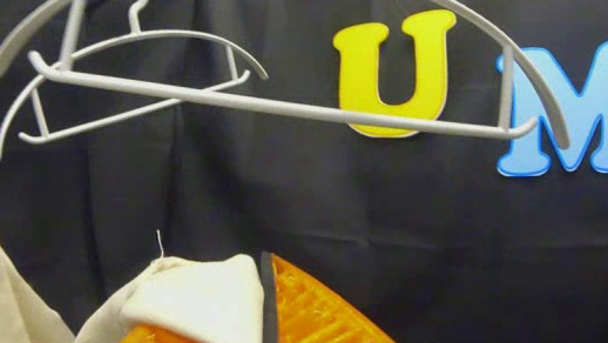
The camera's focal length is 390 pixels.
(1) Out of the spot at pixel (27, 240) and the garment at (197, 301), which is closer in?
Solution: the garment at (197, 301)
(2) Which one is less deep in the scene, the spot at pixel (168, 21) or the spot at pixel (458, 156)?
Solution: the spot at pixel (458, 156)
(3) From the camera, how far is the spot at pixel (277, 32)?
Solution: 962 mm
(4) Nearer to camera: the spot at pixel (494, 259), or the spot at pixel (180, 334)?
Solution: the spot at pixel (180, 334)
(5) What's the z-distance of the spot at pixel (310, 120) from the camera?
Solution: 904 mm
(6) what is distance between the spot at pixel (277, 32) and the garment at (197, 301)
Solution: 978 mm
